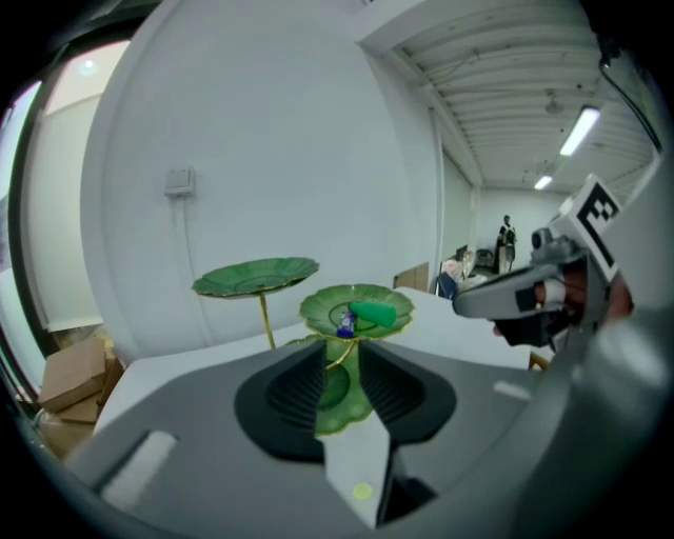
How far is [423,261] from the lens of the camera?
1.380 m

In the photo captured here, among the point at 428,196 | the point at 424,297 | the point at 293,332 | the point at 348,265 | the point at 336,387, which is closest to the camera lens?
the point at 336,387

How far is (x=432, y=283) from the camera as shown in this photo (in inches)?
64.07

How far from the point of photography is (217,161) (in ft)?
1.219

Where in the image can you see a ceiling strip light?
[580,128]

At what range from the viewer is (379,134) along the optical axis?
2.548 ft

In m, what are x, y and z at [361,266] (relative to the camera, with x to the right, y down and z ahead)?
(0.128, 0.020, 0.839)

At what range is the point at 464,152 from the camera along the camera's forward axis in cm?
203.3

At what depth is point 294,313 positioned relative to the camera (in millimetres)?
627

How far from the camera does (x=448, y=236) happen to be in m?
2.445

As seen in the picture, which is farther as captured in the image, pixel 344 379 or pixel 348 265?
pixel 348 265

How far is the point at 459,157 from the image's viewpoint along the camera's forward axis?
2.237 metres

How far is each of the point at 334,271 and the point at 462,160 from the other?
11.891ft

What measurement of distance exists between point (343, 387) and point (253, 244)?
1.595ft

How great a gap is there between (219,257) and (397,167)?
1.099 m

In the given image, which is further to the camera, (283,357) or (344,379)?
(344,379)

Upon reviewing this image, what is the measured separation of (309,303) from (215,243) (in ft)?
1.232

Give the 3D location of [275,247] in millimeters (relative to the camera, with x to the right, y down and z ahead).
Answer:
(-223, -54, 544)
